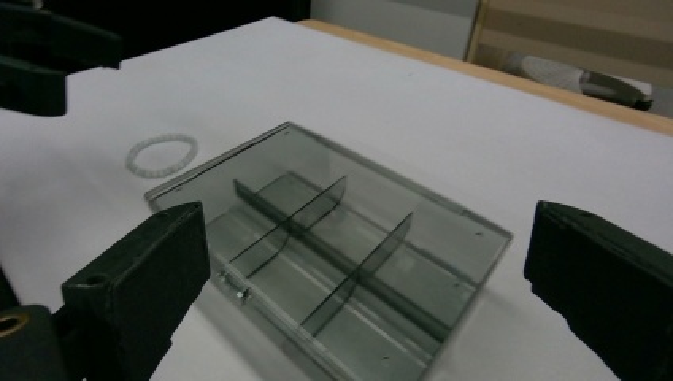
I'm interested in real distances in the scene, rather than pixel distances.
est. distance point column 83, row 124 to point column 491, row 159: 42 centimeters.
measured depth of point column 491, row 159: 32 centimeters.
point column 451, row 310 depth value: 21 centimeters.
point column 443, row 346 camera distance: 19 centimeters.
point column 530, row 269 observed depth: 9 centimeters.
point column 83, row 124 depth value: 36 centimeters.
point column 437, row 127 distance to camera: 36 centimeters.
direct distance point column 254, row 83–point column 451, row 310: 36 centimeters.
